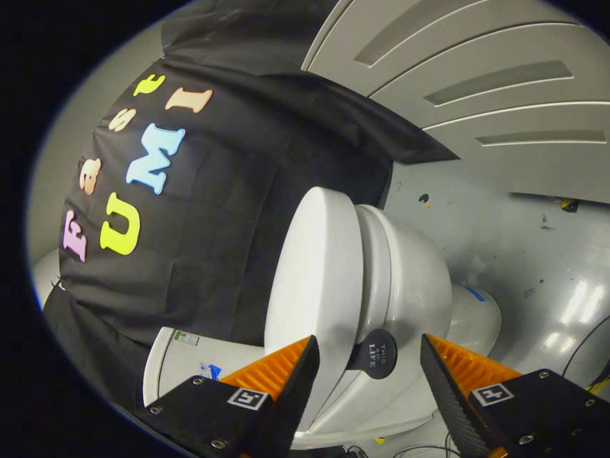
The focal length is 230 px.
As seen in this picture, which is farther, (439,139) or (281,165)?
(281,165)

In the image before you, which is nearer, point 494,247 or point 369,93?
point 369,93

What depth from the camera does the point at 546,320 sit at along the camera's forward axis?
20.3 centimetres

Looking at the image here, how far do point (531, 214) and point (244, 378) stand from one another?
0.529 metres

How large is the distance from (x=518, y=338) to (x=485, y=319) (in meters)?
0.105

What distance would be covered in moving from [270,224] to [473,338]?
856 millimetres

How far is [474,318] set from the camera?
261mm

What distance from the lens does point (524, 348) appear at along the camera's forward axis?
0.720 feet

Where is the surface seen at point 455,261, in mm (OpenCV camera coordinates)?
(348, 87, 462)

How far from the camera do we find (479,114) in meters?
0.186

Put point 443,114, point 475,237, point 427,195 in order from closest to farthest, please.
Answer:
point 443,114 < point 475,237 < point 427,195

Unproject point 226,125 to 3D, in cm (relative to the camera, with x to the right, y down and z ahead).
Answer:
(-38.5, -51.7, 91.7)

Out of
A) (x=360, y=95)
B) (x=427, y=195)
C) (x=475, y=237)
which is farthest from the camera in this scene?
(x=360, y=95)

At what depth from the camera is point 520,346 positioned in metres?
0.229

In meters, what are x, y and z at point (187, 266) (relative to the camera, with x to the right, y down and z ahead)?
(-0.550, 0.178, 0.968)

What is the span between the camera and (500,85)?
0.120 meters

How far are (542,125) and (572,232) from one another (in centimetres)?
26.8

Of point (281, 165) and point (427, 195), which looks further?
point (281, 165)

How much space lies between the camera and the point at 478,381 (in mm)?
57

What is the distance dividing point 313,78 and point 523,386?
101.0 cm

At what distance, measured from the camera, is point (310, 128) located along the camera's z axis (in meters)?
0.951

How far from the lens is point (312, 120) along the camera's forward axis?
938mm

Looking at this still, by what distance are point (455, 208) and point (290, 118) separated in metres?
0.804
